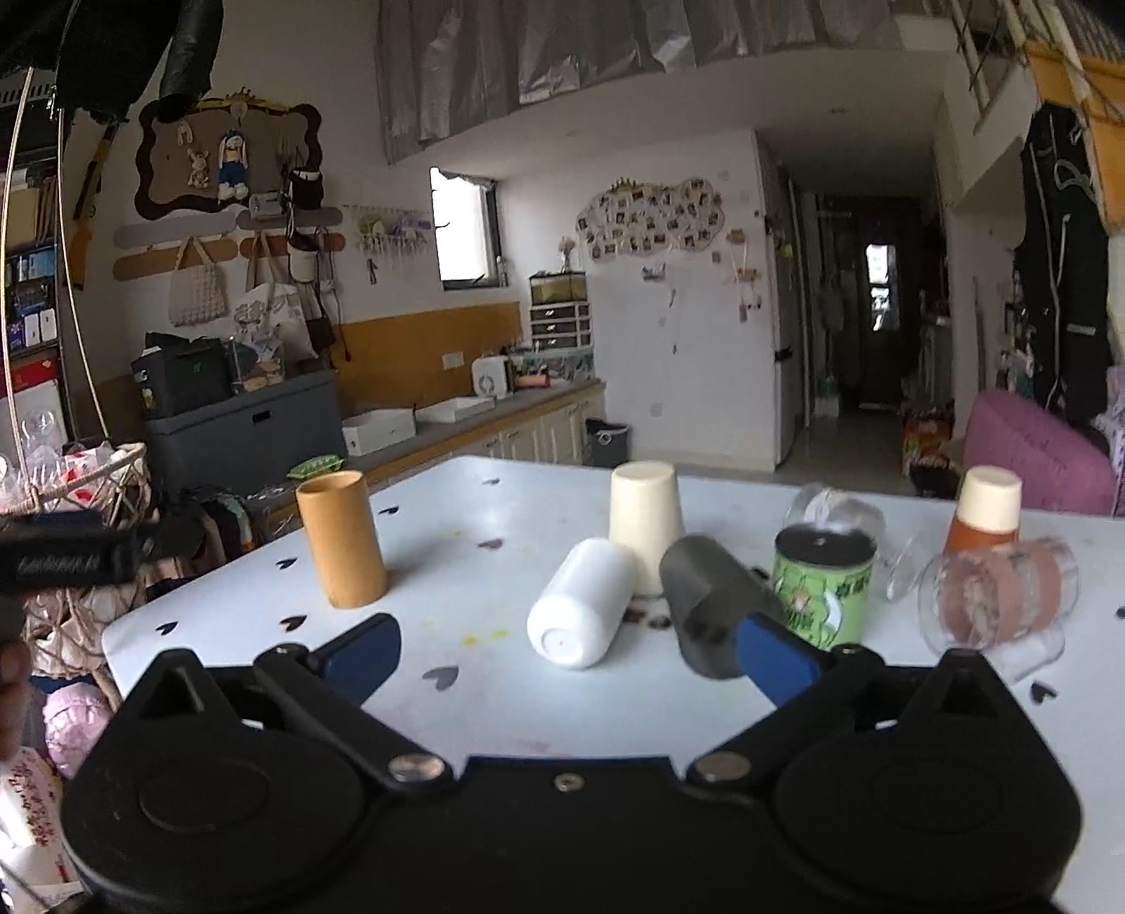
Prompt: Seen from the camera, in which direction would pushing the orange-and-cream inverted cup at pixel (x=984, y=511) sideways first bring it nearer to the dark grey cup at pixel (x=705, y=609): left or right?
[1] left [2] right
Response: 1

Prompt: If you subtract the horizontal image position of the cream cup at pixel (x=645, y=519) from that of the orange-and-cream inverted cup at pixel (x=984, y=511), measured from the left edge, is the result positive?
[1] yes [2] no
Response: 1

